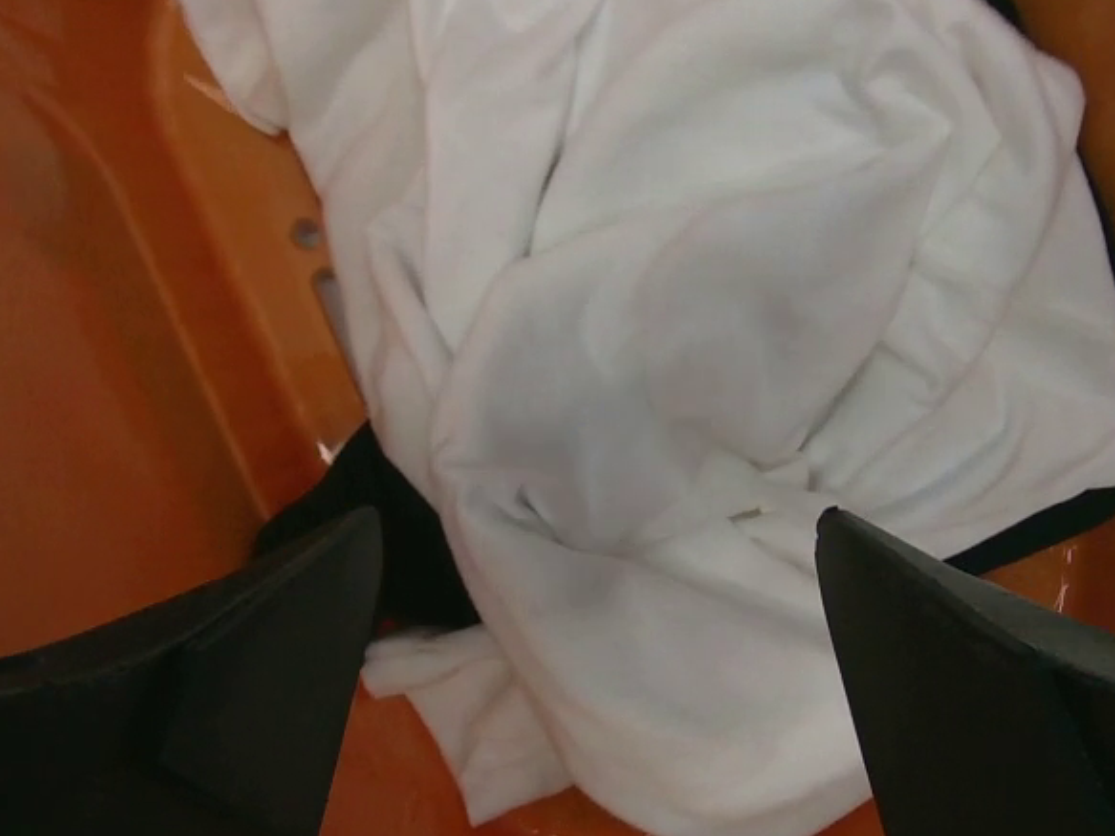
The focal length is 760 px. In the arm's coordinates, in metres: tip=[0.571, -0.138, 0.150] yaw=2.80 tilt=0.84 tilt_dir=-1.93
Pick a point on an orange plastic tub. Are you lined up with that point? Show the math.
Orange plastic tub: at (165, 389)
Going straight down, the gripper lands at: (594, 502)
Error right in the image ≈ -0.106 m
Error up in the image ≈ 0.028 m
Image right, in the arm's axes = (cos(yaw), sin(yaw)) = (cos(2.80), sin(2.80)) = (-0.942, 0.335)
Image up, in the arm's axes = (-sin(yaw), cos(yaw)) = (-0.335, -0.942)
Move = error right · image right + error up · image up = -0.106 · (-0.942, 0.335) + 0.028 · (-0.335, -0.942) = (0.090, -0.062) m
New position = tip + move = (0.571, -0.138) + (0.090, -0.062) = (0.661, -0.200) m
Length of the move = √(0.090² + (-0.062)²) = 0.109 m
Lined up (within 0.02 m)? 0.109 ≥ 0.02, so no
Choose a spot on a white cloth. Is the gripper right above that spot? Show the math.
White cloth: at (718, 253)
Going straight down, the gripper lands at: (594, 502)
Error right in the image ≈ 0.030 m
Error up in the image ≈ 0.063 m
Image right, in the arm's axes = (cos(yaw), sin(yaw)) = (cos(2.80), sin(2.80)) = (-0.942, 0.335)
Image up, in the arm's axes = (-sin(yaw), cos(yaw)) = (-0.335, -0.942)
Move = error right · image right + error up · image up = 0.030 · (-0.942, 0.335) + 0.063 · (-0.335, -0.942) = (-0.049, -0.049) m
New position = tip + move = (0.571, -0.138) + (-0.049, -0.049) = (0.522, -0.187) m
Length of the move = √((-0.049)² + (-0.049)²) = 0.069 m
Lined up (within 0.02 m)? 0.069 ≥ 0.02, so no
